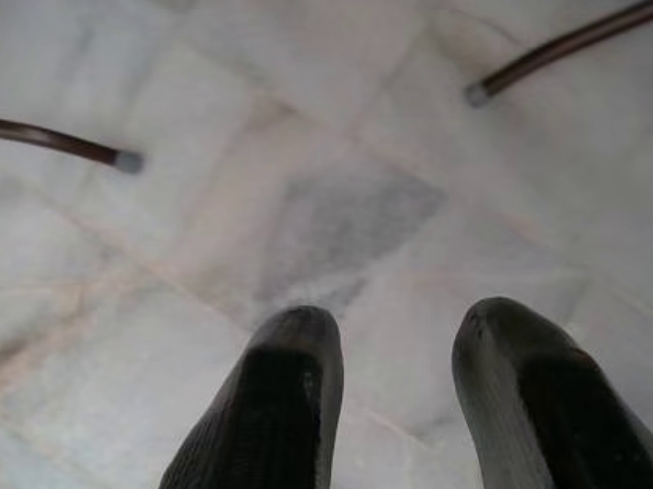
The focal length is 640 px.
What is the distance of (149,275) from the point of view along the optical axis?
0.781m

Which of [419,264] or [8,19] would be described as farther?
[8,19]

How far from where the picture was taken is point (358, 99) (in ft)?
2.657

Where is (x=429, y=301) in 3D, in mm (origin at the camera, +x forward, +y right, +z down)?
(701, 114, 64)

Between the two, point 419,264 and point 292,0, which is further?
point 292,0

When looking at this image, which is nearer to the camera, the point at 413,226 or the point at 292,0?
the point at 413,226

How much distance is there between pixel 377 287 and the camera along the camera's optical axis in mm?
717

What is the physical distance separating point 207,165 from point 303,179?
0.415 feet

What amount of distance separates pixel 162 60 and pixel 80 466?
0.520 m

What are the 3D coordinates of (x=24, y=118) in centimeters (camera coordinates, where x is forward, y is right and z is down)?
(87.6, -40.0, -16.6)

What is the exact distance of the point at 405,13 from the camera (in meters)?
0.841

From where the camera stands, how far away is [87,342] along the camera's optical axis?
77.2cm

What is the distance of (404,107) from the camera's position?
79.6 cm

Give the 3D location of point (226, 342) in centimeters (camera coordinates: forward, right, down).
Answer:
(73.5, -11.4, 11.4)

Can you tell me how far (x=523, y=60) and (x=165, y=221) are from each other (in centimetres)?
46.6

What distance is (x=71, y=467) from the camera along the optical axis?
0.731 metres

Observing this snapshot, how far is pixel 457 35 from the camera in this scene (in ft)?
2.702

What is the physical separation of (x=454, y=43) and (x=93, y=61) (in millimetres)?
477

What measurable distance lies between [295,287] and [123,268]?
221 millimetres

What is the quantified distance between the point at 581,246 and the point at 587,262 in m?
0.019

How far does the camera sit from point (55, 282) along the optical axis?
80.5 cm
